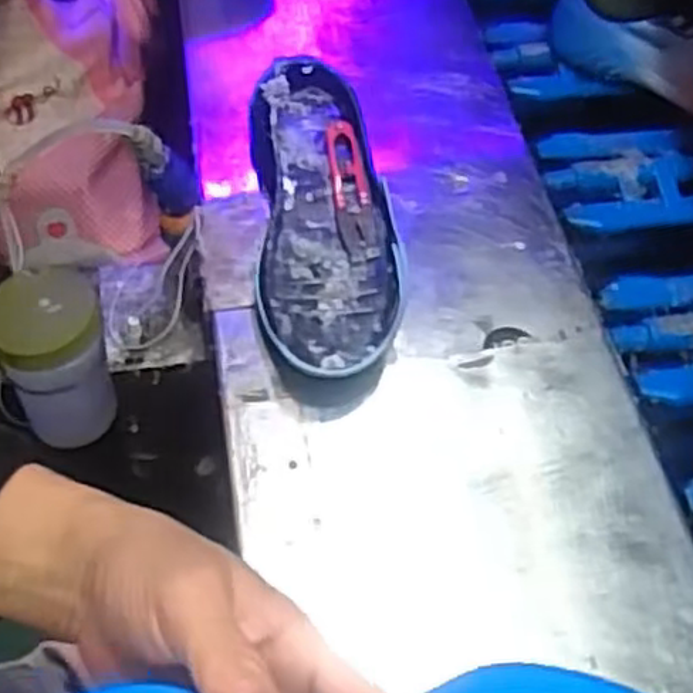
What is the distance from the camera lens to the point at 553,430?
1.757ft

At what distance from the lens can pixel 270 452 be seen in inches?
20.54

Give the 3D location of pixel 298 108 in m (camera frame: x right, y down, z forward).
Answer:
(-0.034, -0.172, 0.636)

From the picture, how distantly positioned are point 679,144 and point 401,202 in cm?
26.5

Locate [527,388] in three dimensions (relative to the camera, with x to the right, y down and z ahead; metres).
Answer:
(0.107, 0.023, 0.551)

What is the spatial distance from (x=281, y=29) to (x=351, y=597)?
1.455ft

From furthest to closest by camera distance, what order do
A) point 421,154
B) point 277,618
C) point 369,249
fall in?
point 421,154 > point 369,249 > point 277,618

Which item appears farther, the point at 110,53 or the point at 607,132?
the point at 110,53

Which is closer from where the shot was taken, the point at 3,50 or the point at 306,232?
the point at 306,232

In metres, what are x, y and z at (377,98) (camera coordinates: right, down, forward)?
(0.024, -0.195, 0.695)

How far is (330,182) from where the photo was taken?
61.4 cm

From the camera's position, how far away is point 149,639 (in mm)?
345

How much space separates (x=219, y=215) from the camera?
0.610 metres

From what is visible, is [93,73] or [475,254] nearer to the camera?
[475,254]

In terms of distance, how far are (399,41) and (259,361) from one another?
0.326m

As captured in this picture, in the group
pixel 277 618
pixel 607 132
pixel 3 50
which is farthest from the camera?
pixel 3 50

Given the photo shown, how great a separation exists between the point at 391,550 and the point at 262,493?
0.075 meters

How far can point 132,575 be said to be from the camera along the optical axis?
356 millimetres

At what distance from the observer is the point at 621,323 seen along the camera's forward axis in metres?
0.618

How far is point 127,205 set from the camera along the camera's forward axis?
2.860 feet

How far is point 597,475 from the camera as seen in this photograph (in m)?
0.524

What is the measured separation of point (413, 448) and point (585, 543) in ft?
0.338

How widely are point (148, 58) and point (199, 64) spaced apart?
0.291 m
